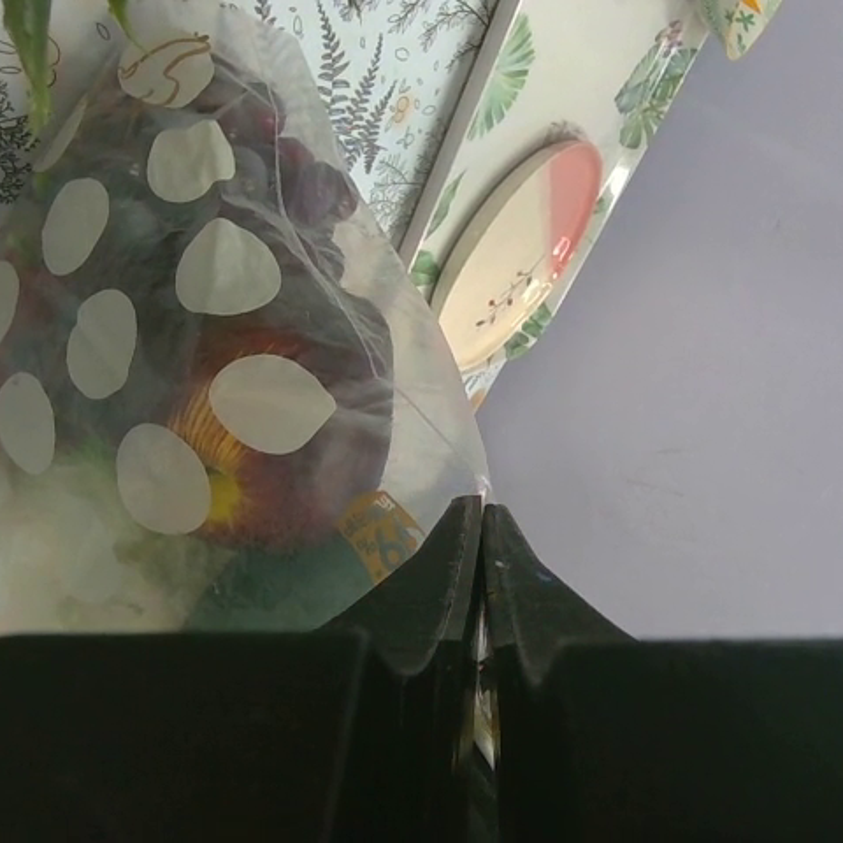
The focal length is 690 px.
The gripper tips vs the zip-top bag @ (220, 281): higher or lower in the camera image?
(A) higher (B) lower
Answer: B
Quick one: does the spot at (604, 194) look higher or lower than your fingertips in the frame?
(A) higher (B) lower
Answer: A
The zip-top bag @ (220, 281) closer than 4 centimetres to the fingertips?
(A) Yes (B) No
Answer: B
